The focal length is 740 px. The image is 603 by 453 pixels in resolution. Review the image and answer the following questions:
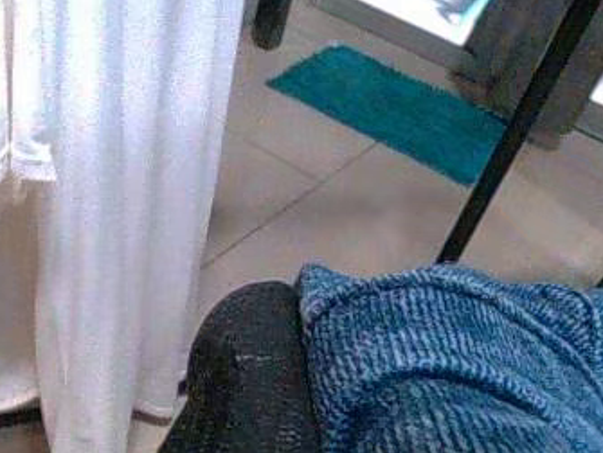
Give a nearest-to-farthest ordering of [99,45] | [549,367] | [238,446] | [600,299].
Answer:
[238,446] < [549,367] < [600,299] < [99,45]

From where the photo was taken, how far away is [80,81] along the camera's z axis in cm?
38.1

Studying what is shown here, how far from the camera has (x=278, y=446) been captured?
62 millimetres

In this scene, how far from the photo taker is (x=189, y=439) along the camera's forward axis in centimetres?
6.6

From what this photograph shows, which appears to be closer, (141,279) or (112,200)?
(112,200)

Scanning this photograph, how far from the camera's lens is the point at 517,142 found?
72.8 centimetres

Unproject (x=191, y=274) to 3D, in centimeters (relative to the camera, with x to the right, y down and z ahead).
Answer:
(-10.8, 4.7, 70.7)

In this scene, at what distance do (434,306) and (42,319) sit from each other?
0.447 meters

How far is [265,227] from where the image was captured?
1.187 meters

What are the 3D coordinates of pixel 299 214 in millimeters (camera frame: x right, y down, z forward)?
(-5, -18, 1230)

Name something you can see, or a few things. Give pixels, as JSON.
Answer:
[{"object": "denim", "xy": [477, 434]}]

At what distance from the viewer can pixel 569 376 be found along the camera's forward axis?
95mm

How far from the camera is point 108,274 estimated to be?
1.593 feet

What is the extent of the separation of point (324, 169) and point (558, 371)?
4.122 ft

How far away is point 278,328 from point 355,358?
0.011 meters

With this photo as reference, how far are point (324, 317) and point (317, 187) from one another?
1225 millimetres

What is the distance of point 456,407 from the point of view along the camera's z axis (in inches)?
2.53

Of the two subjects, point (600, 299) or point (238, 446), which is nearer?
point (238, 446)
